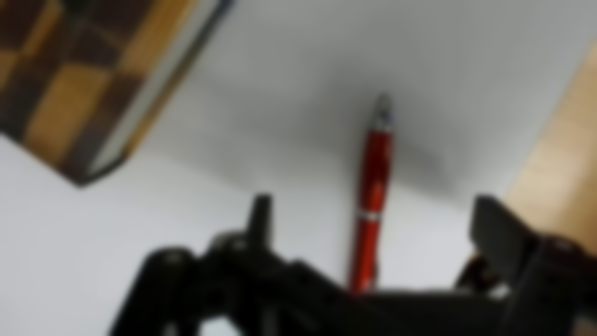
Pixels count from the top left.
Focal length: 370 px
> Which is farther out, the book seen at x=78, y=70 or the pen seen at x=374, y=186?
the pen
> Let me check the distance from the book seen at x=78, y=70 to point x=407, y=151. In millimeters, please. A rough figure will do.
138 millimeters
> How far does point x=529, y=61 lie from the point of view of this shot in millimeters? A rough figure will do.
155 millimeters
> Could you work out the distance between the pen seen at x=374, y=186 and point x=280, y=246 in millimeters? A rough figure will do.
61 millimeters
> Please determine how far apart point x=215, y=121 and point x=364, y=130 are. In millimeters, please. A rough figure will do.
71 millimeters
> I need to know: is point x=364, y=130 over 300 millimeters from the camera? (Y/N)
N
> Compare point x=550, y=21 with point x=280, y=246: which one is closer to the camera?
point x=550, y=21
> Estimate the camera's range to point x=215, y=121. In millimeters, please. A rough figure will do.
176 millimeters
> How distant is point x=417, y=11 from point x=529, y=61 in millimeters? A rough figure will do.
52 millimeters
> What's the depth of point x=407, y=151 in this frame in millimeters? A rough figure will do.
172 millimeters
